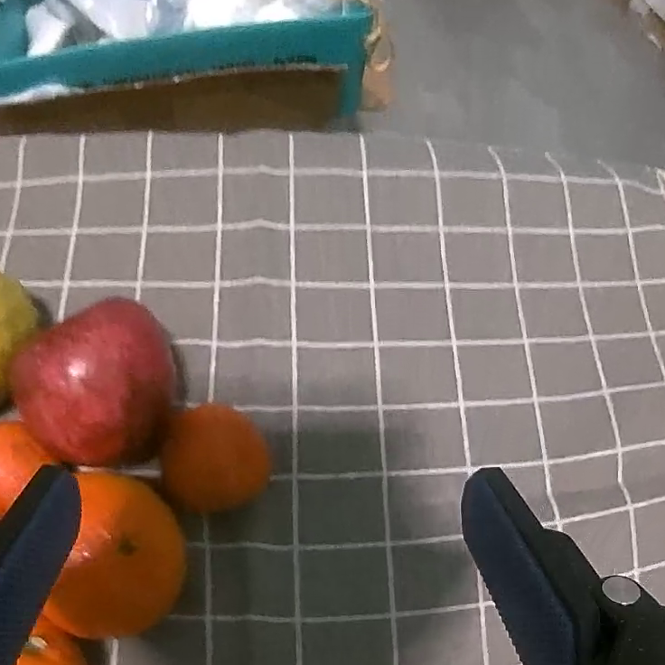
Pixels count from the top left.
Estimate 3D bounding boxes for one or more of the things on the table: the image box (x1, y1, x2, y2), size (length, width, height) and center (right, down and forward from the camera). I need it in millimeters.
1. red apple: [9, 297, 177, 466], [64, 51, 68], [-89, 31, 214] mm

